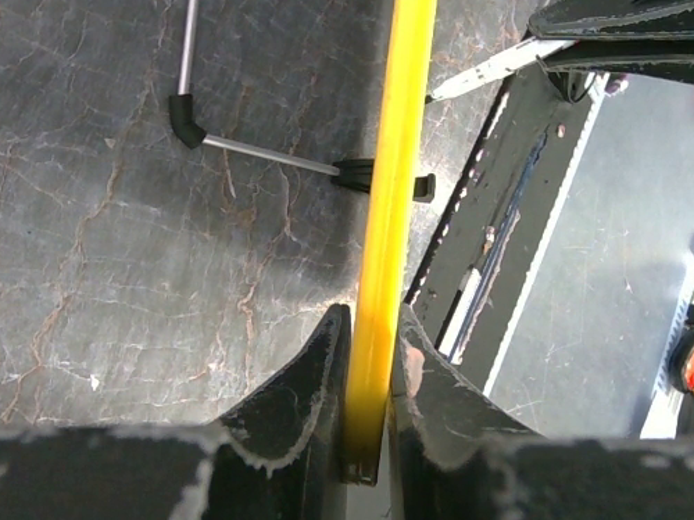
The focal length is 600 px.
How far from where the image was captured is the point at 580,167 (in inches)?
21.73

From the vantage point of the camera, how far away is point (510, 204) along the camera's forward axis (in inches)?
18.82

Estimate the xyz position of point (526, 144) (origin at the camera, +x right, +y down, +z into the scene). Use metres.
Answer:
(0.149, -0.095, 0.486)

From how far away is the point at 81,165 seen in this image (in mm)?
258

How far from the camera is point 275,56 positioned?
0.317 metres

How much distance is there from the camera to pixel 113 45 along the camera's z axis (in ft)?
0.858

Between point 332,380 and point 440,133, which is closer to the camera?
point 332,380

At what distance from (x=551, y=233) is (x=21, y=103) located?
0.423 m

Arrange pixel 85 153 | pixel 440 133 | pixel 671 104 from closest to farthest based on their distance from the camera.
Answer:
pixel 85 153 < pixel 440 133 < pixel 671 104

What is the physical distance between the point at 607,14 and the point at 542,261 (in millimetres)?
322

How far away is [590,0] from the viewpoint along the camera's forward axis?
230mm

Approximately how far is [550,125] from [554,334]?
0.191 m

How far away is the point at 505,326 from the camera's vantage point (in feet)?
1.602

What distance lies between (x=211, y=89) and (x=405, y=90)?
0.720 ft

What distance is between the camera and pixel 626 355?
2.185 ft

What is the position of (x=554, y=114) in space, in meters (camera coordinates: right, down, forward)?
(0.181, -0.127, 0.509)

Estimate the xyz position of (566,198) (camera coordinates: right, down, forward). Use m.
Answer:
(0.202, -0.056, 0.540)

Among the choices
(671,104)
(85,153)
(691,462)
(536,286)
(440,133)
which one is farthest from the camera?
(671,104)

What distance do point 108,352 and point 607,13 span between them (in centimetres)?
25.3

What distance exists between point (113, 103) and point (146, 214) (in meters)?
0.051

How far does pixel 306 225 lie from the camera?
0.343m

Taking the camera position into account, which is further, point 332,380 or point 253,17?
point 253,17

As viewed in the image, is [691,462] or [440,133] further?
[440,133]
